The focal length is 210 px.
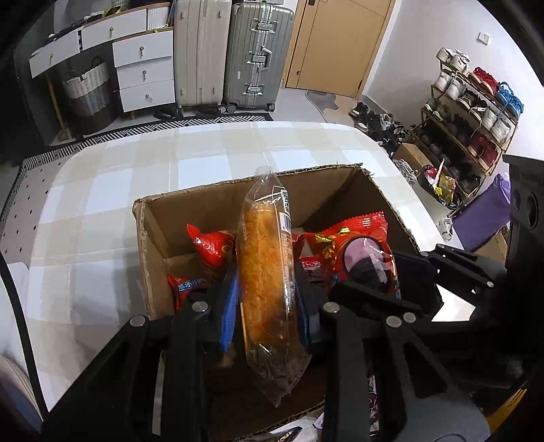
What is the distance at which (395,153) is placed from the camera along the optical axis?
1.147 meters

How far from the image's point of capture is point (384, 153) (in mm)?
415

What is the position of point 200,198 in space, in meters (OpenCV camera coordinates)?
(-0.046, -0.010, 0.137)

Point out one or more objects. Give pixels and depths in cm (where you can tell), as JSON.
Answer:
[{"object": "open brown cardboard box", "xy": [150, 238], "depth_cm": 13.0}, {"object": "clear-wrapped golden bread roll", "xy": [265, 272]}]

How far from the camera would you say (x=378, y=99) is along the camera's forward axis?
166.2 centimetres

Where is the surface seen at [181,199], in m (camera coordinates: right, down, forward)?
(-0.059, -0.009, 0.132)

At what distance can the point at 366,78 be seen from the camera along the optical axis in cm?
163.0

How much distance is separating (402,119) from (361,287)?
6.630ft

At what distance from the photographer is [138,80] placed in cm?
80.5

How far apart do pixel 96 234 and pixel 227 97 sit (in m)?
1.164

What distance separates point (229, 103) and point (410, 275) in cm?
129.0

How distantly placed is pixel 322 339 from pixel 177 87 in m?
1.271

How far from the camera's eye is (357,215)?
19.2cm

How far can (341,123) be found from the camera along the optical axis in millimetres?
1364

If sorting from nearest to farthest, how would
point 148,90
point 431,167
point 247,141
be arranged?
point 247,141
point 431,167
point 148,90

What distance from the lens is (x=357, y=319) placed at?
6.4cm

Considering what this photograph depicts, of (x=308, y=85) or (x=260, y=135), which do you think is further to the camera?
(x=308, y=85)

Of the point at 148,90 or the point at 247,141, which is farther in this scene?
the point at 148,90
